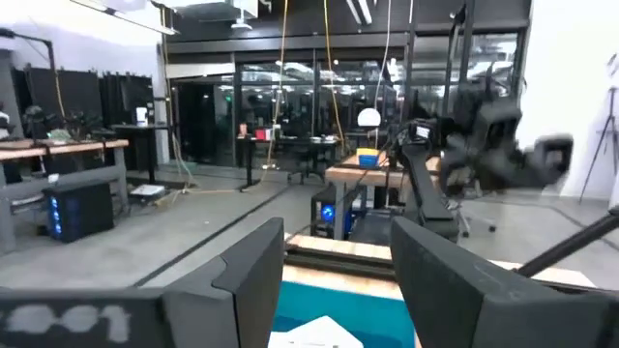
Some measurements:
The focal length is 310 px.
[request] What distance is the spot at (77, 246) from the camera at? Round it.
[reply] I'd estimate 2.8 m.
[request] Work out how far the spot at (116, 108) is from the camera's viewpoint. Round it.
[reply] About 4.0 m.
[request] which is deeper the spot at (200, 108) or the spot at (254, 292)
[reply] The spot at (200, 108) is farther.
